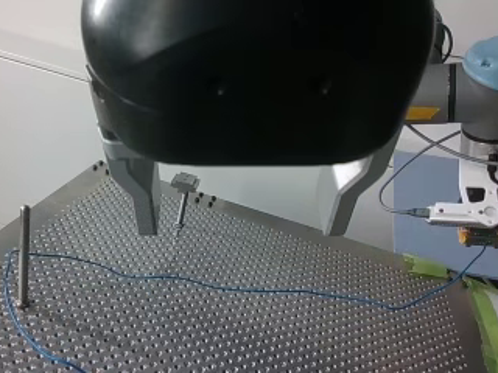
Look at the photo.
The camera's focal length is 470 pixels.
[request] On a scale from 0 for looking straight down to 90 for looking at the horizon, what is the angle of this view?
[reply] 65°
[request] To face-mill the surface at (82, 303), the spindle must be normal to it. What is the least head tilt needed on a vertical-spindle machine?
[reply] 0°
